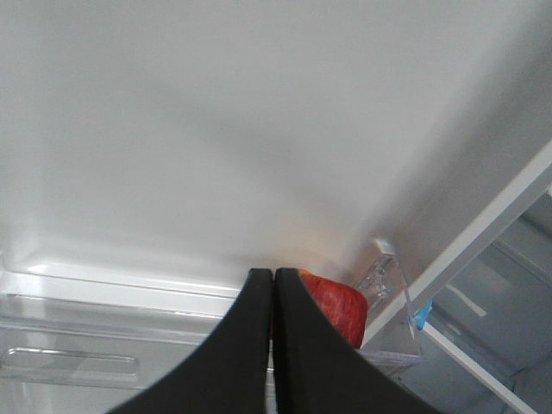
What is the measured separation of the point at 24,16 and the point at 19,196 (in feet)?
0.356

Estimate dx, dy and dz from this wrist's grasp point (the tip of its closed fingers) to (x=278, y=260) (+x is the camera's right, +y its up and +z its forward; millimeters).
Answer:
(3, -18, 197)

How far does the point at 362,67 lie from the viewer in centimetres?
21.9

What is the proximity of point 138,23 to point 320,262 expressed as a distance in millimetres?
202

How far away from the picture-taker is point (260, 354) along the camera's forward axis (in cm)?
7.6

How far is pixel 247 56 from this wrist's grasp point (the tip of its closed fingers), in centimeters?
13.6

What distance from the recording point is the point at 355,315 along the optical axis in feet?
0.964

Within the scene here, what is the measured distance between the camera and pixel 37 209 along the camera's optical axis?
26.3 cm

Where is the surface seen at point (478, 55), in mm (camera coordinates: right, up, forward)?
(105, 73, 223)

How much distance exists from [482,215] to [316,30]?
141 millimetres

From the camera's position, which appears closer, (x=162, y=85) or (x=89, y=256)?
(x=162, y=85)

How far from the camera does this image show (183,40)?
0.677 ft

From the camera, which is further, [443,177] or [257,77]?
[443,177]

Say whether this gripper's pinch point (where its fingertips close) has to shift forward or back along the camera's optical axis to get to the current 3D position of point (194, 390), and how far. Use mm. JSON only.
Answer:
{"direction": "back", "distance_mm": 57}

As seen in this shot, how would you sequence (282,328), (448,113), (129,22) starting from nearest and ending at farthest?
(282,328), (129,22), (448,113)

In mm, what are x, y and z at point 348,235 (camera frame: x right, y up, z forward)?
(52, -27, 302)

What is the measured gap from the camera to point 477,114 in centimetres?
24.5

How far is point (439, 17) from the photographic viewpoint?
0.207 m

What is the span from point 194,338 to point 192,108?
163 mm

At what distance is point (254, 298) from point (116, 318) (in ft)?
0.776

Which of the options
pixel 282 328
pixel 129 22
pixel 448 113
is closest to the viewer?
pixel 282 328

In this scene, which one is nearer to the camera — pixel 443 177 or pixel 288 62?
pixel 288 62

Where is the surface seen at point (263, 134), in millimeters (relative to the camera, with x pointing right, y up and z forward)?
(-6, 35, 240)

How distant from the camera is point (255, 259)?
1.031ft

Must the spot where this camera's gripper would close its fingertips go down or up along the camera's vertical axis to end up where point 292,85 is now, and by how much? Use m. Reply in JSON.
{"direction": "up", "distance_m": 0.088}

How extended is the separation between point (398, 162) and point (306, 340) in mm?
200

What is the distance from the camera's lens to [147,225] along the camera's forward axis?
281 millimetres
